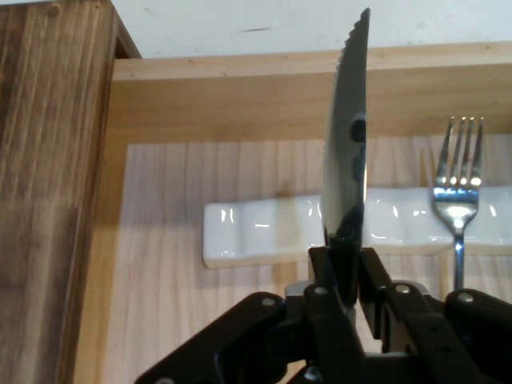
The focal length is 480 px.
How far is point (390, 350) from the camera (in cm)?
13.2
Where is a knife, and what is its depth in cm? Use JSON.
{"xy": [344, 190], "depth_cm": 15.9}
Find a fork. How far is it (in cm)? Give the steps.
Pixel: (456, 188)
Edges: (434, 199), (477, 204)
Size in the image = sqrt((477 - 434)^2 + (204 - 199)^2) = 43 px
True size ≈ 2.6 cm
Depth = focal length * true size / size in the image = 480 * 2.6 / 43 = 29.0 cm
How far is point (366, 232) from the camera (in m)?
0.314
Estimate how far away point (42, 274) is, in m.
0.233
